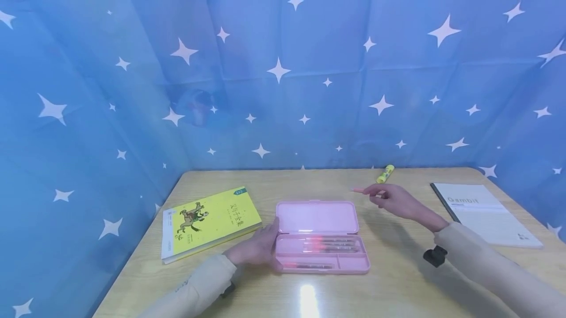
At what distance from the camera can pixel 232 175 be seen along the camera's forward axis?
74.3cm

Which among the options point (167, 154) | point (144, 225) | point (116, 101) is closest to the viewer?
point (116, 101)

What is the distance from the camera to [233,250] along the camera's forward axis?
0.39 metres

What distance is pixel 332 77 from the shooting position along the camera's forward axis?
1.758 ft

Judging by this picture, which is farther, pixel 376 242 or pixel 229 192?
pixel 229 192

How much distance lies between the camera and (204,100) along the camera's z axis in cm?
59.1

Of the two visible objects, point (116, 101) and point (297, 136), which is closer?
point (116, 101)

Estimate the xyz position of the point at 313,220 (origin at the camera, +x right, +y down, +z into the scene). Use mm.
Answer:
(92, 172, 526)

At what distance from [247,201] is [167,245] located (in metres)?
0.22

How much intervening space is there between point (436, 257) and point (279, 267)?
0.985ft

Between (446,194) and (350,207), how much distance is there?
300mm

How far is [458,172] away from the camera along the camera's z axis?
675 mm

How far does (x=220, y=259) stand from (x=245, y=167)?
0.41 metres

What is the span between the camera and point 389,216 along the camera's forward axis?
0.55 m

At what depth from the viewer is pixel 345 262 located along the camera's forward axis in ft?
1.46

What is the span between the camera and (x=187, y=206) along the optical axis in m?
0.61

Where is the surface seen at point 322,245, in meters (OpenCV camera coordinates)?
(0.105, 0.222, 0.481)

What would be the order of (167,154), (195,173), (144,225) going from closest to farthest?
(144,225) → (167,154) → (195,173)

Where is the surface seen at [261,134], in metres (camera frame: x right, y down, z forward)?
(-0.049, -0.085, 0.653)

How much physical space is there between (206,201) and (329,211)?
0.35m

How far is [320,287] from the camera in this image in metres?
0.41

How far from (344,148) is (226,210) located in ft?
1.37

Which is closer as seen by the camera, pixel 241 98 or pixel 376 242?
pixel 376 242
